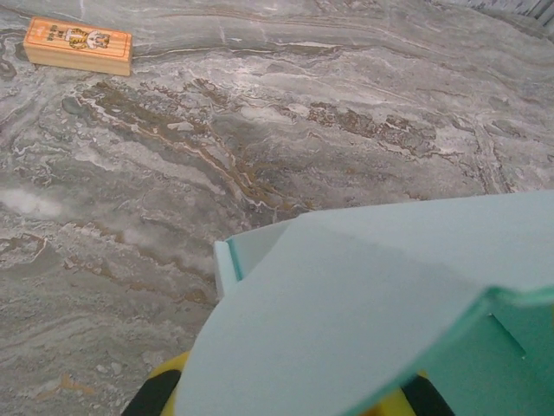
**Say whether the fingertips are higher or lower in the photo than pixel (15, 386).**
Higher.

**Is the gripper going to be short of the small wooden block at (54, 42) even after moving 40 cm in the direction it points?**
No.

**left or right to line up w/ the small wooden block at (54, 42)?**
left

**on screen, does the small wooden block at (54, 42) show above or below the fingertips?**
Above.

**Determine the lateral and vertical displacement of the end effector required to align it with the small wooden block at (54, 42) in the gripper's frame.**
Left by 14.7 cm, up by 7.5 cm.

